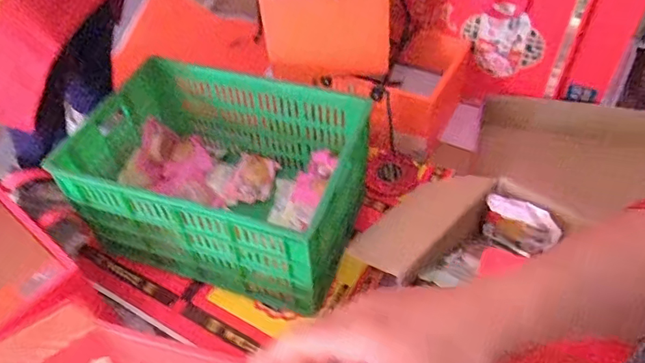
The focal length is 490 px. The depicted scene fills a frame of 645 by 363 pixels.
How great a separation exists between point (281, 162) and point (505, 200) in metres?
0.507

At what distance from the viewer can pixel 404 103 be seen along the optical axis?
1.049 m

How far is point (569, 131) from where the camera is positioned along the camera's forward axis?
1.176 m

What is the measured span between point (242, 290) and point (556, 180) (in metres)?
0.836

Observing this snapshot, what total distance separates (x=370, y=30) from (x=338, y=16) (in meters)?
0.074

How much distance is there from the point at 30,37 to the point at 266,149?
0.494 m

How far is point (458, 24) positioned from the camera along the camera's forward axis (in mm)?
1138

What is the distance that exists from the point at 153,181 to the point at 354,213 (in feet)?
1.377

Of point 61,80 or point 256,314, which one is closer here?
point 256,314

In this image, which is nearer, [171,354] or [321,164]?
[171,354]

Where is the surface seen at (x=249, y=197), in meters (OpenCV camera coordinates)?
(-0.159, 0.035, 1.069)

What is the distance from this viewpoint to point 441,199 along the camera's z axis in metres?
0.913

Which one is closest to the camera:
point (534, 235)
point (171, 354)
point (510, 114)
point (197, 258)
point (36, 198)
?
point (171, 354)

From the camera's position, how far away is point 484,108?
4.053ft

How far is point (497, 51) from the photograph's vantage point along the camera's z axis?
3.703 ft

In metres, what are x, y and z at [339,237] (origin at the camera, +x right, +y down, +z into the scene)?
(0.032, 0.106, 0.924)

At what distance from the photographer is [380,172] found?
111.1 centimetres

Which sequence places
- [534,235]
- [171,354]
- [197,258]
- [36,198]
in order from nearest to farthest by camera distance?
[171,354], [534,235], [197,258], [36,198]

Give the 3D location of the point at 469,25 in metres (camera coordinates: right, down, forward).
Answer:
(0.328, -0.350, 1.099)

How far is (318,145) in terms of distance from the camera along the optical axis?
1.043 m

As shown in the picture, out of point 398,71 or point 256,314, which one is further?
point 398,71

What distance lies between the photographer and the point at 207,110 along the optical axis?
1076mm

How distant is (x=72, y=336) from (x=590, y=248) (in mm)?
759
